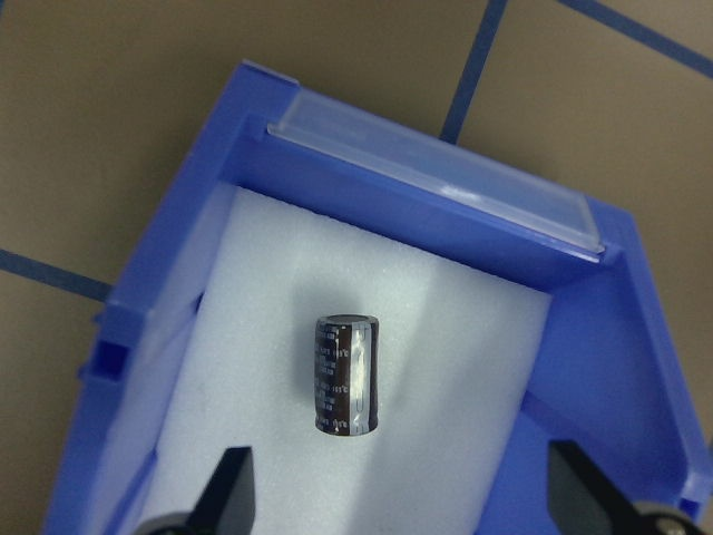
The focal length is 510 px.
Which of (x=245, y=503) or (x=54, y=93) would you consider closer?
(x=245, y=503)

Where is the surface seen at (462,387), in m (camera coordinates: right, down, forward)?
(0.050, 0.062, 0.260)

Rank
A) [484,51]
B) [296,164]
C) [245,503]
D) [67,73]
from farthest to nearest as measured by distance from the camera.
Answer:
1. [484,51]
2. [67,73]
3. [296,164]
4. [245,503]

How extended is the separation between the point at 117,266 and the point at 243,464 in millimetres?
154

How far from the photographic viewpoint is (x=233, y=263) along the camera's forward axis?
0.241 meters

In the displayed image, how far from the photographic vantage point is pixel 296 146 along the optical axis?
0.199m

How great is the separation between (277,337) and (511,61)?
18.3 centimetres

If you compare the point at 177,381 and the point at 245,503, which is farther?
the point at 177,381

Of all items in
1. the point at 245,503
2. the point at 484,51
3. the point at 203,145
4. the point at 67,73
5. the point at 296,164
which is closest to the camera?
the point at 245,503

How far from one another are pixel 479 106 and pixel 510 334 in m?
0.118

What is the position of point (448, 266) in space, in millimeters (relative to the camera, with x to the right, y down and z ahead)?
(42, 1, 256)

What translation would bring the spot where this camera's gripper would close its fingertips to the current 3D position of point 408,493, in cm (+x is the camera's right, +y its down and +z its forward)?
(1.2, 5.7, 10.3)

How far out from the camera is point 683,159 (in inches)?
11.12

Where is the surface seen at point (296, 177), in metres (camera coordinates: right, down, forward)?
(-0.028, -0.037, 0.220)

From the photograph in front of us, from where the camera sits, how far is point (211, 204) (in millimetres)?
186

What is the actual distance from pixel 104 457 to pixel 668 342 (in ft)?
0.660

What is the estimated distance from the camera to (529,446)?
0.815 feet

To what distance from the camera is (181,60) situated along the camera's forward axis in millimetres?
244

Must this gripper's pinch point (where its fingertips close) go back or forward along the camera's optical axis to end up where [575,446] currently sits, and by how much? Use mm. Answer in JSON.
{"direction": "back", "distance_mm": 20}

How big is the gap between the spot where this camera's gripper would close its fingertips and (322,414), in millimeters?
81

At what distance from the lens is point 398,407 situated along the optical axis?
257 millimetres

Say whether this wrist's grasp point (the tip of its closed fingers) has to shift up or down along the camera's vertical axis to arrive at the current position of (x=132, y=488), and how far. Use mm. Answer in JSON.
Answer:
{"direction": "down", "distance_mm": 33}

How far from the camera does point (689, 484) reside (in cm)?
16.4

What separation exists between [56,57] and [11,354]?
14.3cm

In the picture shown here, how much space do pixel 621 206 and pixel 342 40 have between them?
173mm

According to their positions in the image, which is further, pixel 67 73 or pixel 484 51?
pixel 484 51

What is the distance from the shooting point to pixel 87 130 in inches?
9.53
